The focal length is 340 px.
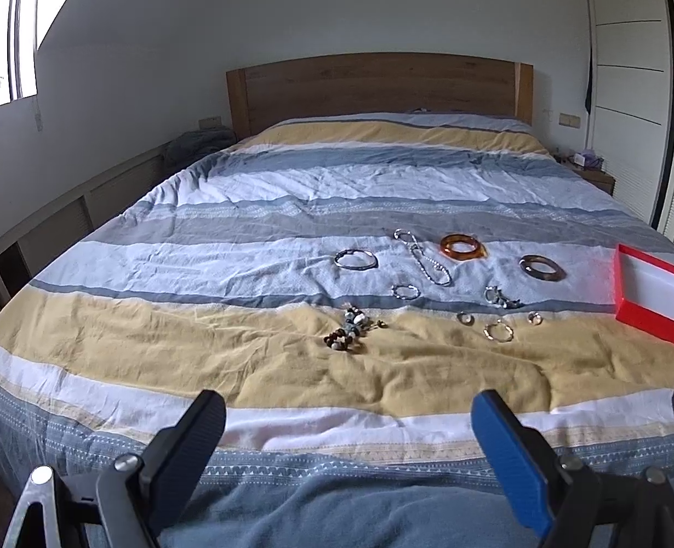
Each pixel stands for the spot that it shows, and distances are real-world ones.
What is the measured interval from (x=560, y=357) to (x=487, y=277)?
0.608 feet

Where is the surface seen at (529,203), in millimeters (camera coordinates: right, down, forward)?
(498, -194, 766)

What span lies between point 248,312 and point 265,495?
27.1cm

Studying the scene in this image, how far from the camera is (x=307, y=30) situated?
162.6cm

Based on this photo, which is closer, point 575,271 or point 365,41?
point 575,271

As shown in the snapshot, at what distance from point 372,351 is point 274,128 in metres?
1.525

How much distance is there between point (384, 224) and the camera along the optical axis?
26.04 inches

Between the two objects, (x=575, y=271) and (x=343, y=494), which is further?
(x=575, y=271)

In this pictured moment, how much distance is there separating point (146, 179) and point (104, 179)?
32.0 cm

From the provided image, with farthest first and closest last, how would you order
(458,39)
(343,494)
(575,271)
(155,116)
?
(155,116), (458,39), (575,271), (343,494)

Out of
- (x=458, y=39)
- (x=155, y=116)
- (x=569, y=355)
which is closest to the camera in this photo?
(x=569, y=355)

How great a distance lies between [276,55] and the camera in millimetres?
1722

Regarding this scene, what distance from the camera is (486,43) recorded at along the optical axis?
1.524m

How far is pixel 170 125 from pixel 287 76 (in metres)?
0.833

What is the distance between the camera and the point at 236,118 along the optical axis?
1909mm

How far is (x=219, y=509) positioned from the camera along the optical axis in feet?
0.681

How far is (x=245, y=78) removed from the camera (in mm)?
1773

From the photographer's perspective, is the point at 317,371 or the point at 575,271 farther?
the point at 575,271

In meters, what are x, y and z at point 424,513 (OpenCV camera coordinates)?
(0.060, 0.165, 0.185)

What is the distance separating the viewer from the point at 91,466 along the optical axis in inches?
9.08

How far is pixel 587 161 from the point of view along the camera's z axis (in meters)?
1.559

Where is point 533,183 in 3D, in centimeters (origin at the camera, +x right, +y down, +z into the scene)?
(64.1, -30.9, 94.4)

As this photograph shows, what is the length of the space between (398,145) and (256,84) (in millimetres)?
1053
